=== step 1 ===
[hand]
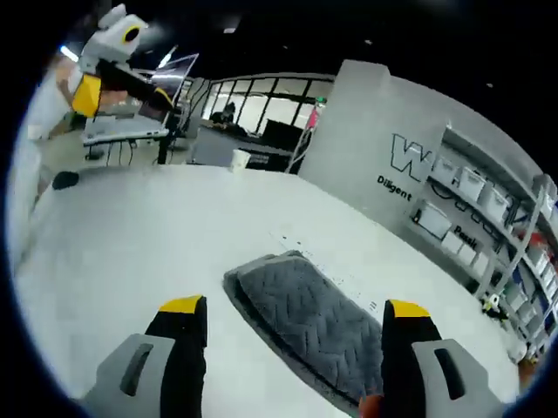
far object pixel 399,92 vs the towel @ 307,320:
Pixel 399,92.
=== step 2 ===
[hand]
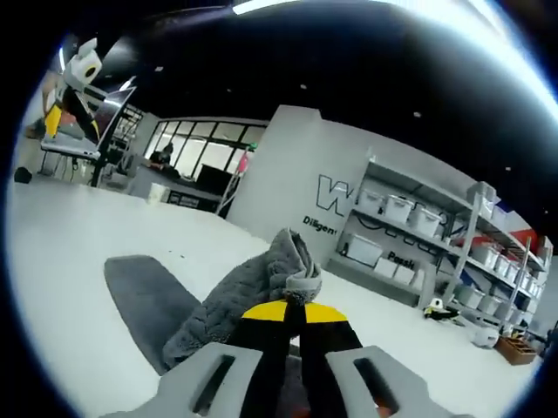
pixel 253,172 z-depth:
2.77 metres.
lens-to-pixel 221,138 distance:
3.84 metres.
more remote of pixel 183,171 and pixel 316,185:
Pixel 183,171.
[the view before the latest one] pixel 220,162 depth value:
2.14 metres.
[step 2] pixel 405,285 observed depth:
1.60 metres.
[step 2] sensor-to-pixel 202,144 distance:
4.03 metres.
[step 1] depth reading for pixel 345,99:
2.19 metres.
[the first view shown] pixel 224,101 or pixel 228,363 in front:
Pixel 228,363.
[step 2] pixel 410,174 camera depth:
1.66 metres.
